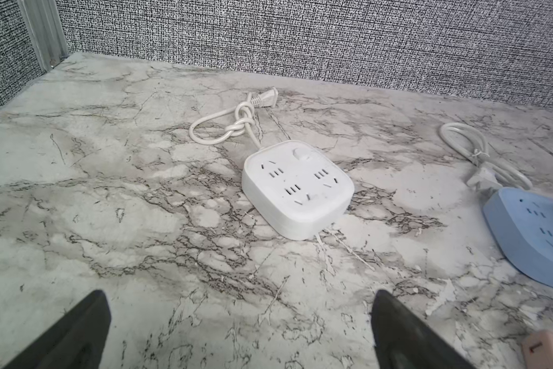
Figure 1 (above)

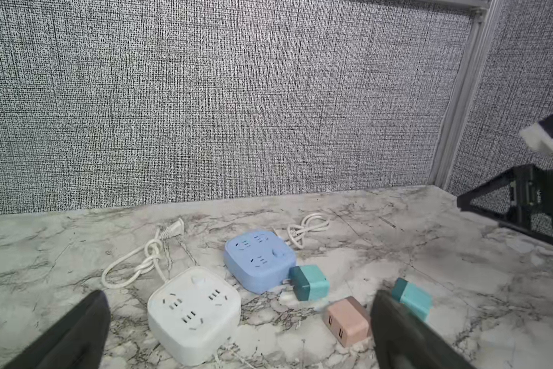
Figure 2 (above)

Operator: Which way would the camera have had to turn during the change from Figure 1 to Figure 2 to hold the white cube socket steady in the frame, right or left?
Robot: left
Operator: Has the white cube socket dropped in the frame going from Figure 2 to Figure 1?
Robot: no
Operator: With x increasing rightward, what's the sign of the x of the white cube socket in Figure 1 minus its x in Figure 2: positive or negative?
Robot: positive
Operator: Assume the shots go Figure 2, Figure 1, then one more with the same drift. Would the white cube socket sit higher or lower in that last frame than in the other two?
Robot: higher
